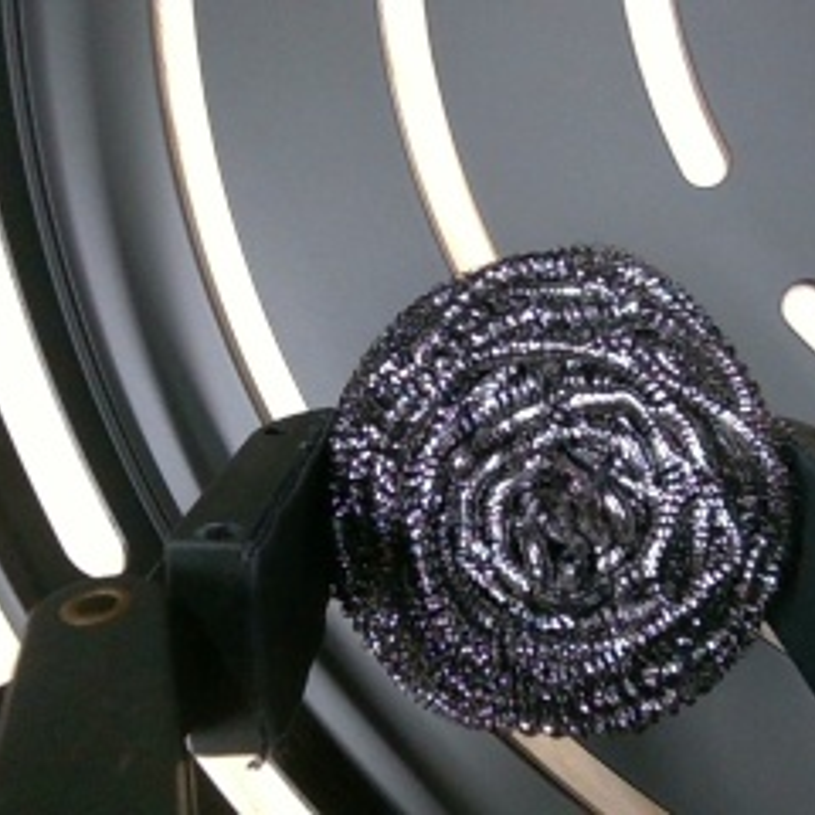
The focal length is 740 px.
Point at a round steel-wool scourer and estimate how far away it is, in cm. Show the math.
Position in the image: (565, 490)
Edge pixels: (562, 252), (562, 731)
Span in the image = 731 − 252 = 479 px
Physical span ≈ 4.9 cm
Distance = focal length × physical span / span in the image = 740 × 4.9 / 479 = 7.6 cm
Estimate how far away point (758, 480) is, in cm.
7.4
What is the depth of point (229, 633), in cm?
6.2
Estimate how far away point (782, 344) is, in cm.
11.8
